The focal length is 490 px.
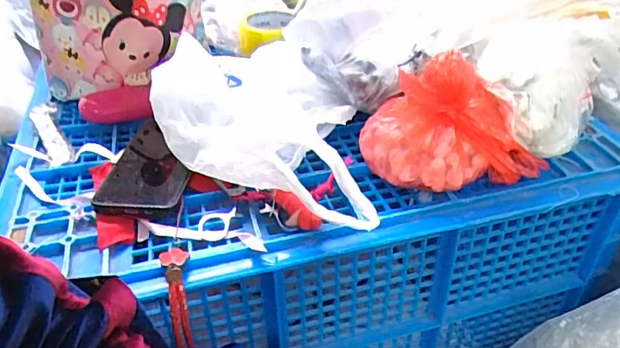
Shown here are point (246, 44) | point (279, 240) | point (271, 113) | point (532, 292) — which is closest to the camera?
point (279, 240)

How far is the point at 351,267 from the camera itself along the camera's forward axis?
0.455 m

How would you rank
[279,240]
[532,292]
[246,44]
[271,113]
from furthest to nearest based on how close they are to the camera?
1. [246,44]
2. [532,292]
3. [271,113]
4. [279,240]

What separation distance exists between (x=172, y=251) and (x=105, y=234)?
60 millimetres

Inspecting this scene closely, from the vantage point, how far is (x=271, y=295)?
1.466 ft

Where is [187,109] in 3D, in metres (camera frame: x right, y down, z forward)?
(-0.128, -0.067, 0.512)

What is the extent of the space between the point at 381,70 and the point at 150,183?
0.362 m

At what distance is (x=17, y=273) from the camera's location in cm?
28.6

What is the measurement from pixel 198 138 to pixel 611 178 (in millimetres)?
411

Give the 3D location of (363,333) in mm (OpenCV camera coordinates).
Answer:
(57, 169, 517)

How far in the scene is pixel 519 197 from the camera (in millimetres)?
471

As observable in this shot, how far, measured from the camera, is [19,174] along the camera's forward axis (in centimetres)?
49.5

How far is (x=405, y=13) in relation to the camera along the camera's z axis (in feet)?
1.571

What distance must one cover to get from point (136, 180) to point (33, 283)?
1.349 ft

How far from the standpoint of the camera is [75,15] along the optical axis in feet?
1.910

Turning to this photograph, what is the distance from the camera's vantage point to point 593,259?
551 mm

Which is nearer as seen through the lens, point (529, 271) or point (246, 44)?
point (529, 271)

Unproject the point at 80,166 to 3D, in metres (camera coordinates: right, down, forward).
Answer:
(-0.242, -0.008, 0.516)

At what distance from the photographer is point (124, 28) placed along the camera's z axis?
578 mm

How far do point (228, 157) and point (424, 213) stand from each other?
188mm

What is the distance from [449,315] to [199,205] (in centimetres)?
29.6

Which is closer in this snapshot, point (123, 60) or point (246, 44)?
point (123, 60)
